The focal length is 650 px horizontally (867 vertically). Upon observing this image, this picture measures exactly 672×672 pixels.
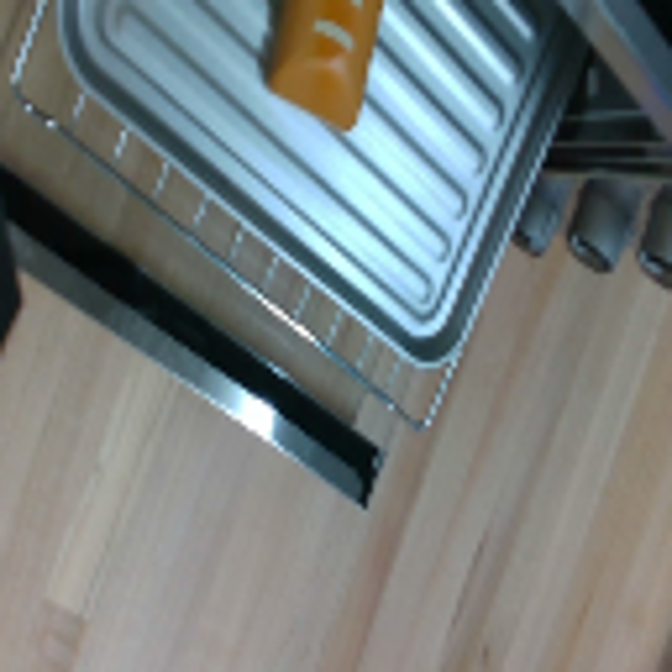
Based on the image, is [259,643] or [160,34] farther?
[259,643]

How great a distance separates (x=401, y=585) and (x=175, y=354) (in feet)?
0.76

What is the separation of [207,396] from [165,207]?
0.10 metres

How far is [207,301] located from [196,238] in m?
0.04

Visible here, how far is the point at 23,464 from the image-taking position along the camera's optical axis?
0.42m

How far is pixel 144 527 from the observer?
1.472 feet

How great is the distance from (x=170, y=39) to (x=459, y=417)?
0.30m

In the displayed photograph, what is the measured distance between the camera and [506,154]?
402 millimetres

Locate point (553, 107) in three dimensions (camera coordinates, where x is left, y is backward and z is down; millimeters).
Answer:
(-132, -397, -103)

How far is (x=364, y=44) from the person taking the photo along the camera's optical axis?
345 mm

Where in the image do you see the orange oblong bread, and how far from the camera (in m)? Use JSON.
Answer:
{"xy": [322, 55], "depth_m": 0.337}

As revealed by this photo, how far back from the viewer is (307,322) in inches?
18.38

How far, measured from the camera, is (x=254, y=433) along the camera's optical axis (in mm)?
465

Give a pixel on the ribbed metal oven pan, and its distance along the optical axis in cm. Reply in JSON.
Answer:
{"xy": [396, 196], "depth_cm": 38.4}

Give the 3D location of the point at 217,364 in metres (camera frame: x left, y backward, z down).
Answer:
(0.081, -0.439, 0.016)

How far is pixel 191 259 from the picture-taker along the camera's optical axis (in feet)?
1.44

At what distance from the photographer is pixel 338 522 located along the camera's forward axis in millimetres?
495
